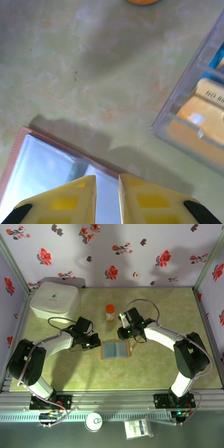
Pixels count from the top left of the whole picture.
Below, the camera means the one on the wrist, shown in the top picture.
Prompt: pointing at the orange-yellow card at <214, 112>: required horizontal and vertical move
(Unit: centimetres) Number only. Count left and up as positive.
Response: -6.8, +2.4

